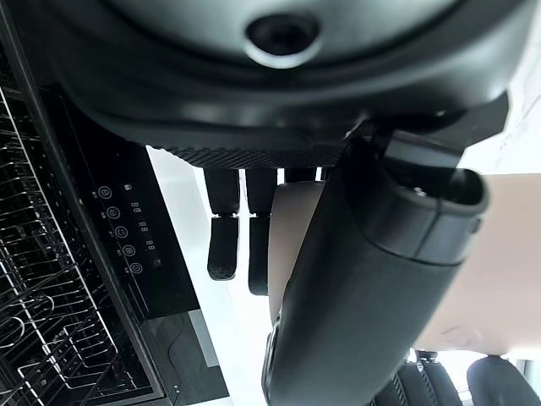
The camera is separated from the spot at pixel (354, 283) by 6 cm.
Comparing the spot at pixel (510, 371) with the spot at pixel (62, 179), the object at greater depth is the spot at pixel (62, 179).
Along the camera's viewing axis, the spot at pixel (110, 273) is 35 cm out.
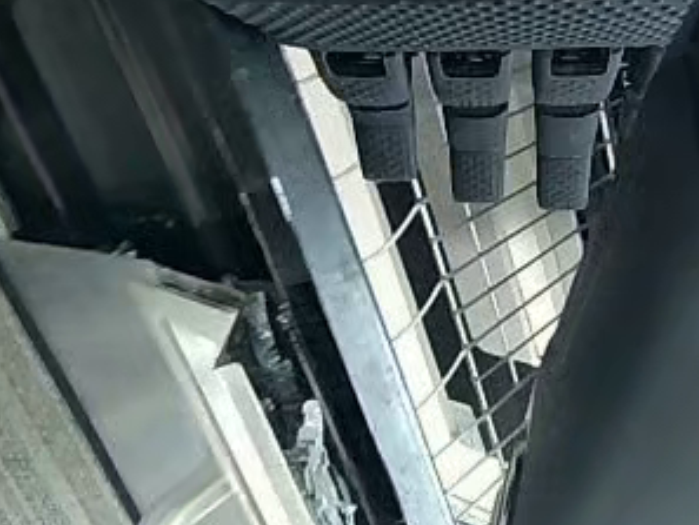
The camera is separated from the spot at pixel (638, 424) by 8 cm.
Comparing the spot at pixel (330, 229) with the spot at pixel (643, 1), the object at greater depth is the spot at pixel (330, 229).
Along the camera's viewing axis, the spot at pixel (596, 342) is 8 cm out.
